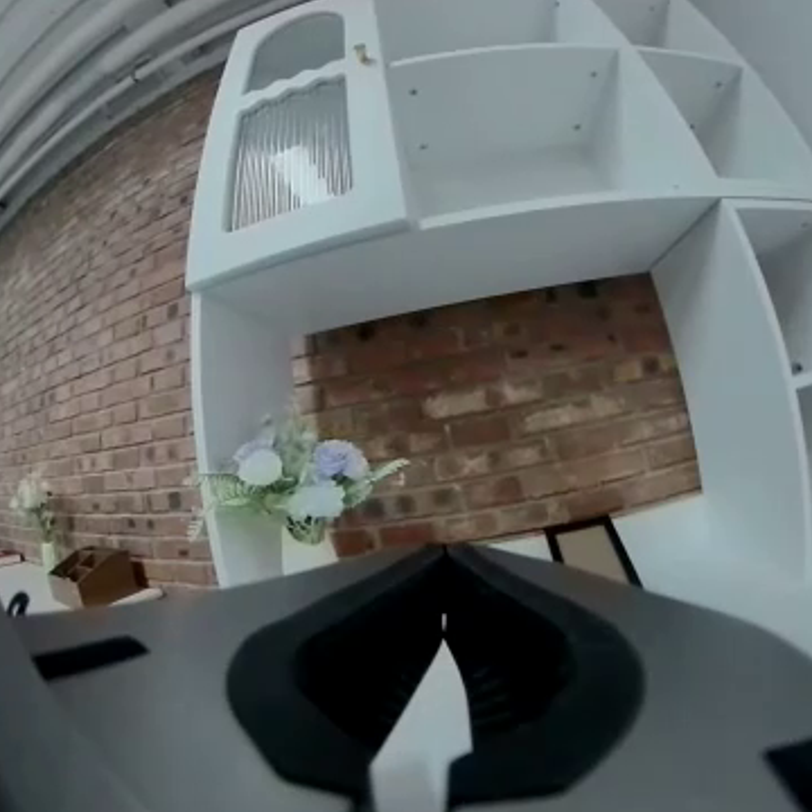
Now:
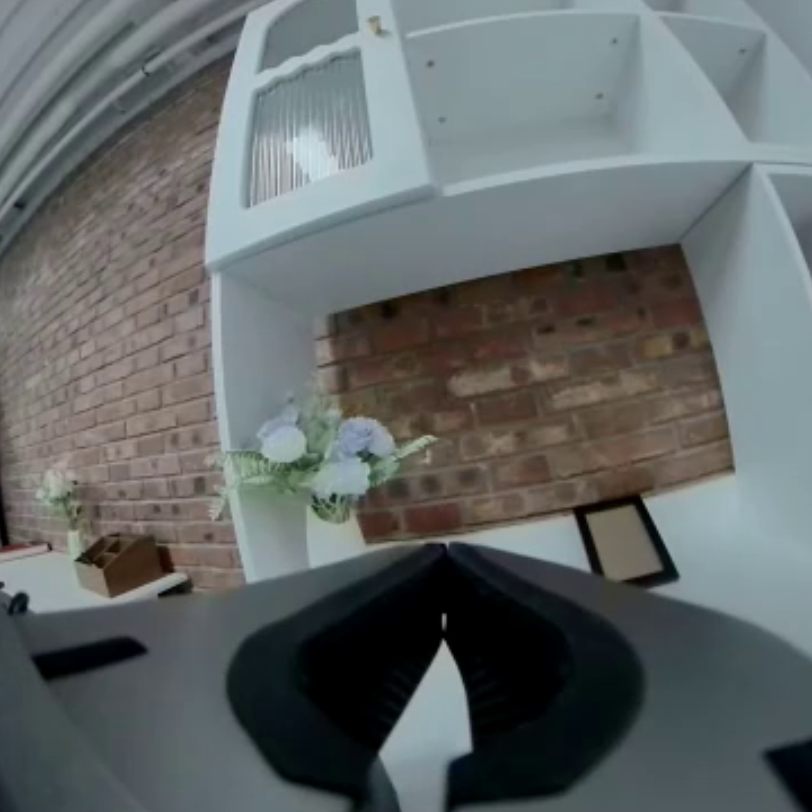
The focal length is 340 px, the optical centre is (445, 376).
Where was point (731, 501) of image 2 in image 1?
[698, 521]
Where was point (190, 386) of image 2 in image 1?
[167, 401]
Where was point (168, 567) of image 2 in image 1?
[142, 582]
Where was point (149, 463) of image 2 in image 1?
[125, 476]
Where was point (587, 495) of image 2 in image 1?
[558, 515]
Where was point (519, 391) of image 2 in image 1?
[493, 413]
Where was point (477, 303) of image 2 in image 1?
[452, 327]
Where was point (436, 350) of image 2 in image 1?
[412, 372]
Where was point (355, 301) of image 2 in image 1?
[333, 322]
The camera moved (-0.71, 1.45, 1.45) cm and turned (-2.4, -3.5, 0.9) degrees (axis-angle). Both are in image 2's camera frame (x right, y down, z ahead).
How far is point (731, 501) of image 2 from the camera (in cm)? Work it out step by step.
Same point in image 1: (698, 521)
Lens distortion: too large to triangulate
Depth: about 44.2 cm
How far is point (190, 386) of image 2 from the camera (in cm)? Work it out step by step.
Same point in image 1: (167, 401)
Lens distortion: too large to triangulate
Depth: about 72.8 cm
